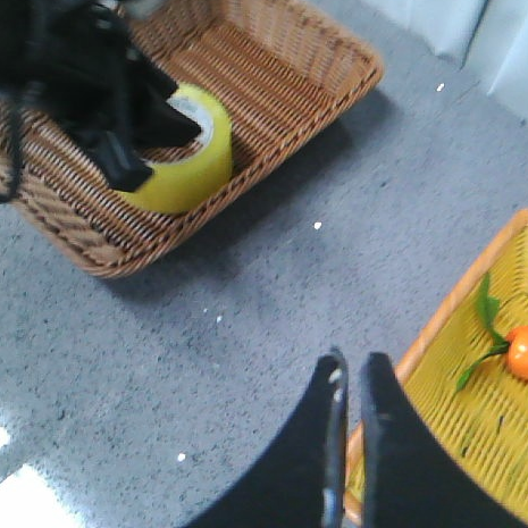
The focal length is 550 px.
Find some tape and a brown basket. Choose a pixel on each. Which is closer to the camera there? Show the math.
Tape: pixel (179, 184), depth ~ 45.7 cm
Brown basket: pixel (286, 68), depth ~ 60.6 cm
Comparison: 45.7 < 60.6
Closer to the camera: tape
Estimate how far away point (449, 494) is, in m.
0.07
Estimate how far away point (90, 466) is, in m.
0.39
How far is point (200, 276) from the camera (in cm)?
47.8
